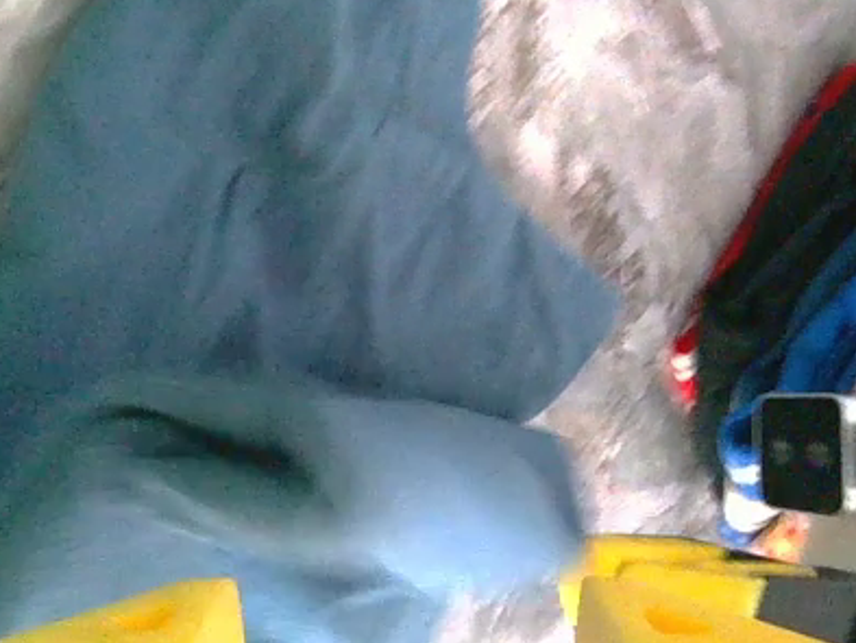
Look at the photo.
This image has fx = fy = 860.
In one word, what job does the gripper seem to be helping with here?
Folding

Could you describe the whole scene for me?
A large piece of blue-grey fabric, partly folded and creased, lies across a fluffy, pale surface. On the right there are dark and bright blue fabrics with red trim, near what looks like a smartwatch with a dark screen. Yellow gripper parts show along the bottom edge.

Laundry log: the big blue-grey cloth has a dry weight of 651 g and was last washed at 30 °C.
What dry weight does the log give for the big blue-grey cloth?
651 g

For the TCP to reach the teal shirt near (255, 216), what translation is needed in the TCP frame? I need it in inches. Reply in plain English.
To land the fingertips on the teal shirt near (255, 216), translate the gripper 1.4 in left, 0.2 in up and 4.6 in forward.

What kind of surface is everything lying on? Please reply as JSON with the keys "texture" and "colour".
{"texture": "fluffy", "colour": "pale grey"}

